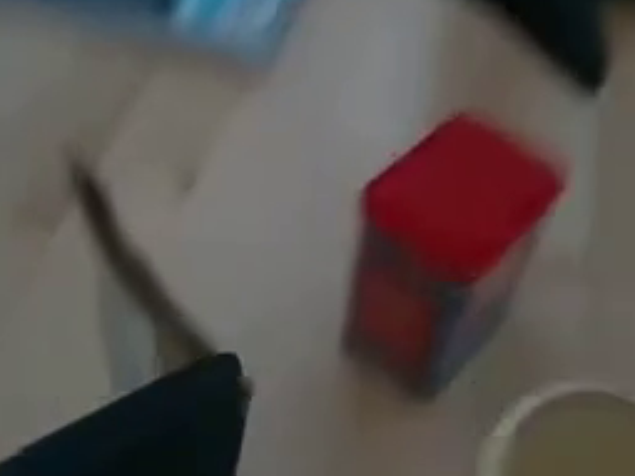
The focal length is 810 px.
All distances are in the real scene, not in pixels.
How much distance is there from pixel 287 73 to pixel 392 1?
9.4cm

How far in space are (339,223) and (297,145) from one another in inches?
2.02

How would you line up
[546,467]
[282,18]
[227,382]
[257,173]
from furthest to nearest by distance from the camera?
[282,18], [257,173], [546,467], [227,382]

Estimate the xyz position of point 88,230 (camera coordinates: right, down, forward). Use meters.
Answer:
(-0.091, -0.003, 0.346)

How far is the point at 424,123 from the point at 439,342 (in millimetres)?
163

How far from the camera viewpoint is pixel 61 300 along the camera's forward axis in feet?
1.061

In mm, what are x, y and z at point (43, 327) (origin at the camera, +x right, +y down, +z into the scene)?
(-98, 33, 315)

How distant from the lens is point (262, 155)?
1.251 ft

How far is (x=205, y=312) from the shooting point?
322 millimetres

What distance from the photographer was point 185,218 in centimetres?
35.3

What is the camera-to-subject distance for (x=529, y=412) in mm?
170

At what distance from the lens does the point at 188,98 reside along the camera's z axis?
404mm

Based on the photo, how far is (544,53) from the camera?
0.584ft

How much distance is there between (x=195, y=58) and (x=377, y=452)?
23.2 cm

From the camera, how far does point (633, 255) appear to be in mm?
353

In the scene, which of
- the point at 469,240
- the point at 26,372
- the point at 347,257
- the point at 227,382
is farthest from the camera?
the point at 347,257

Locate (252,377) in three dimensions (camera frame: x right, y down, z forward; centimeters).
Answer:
(-2.2, 5.1, 30.4)

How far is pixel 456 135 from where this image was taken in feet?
0.897

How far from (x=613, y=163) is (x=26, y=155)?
0.898ft

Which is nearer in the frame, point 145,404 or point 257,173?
point 145,404

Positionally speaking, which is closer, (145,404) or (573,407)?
(145,404)

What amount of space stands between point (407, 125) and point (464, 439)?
171 millimetres

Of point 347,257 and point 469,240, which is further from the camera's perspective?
point 347,257
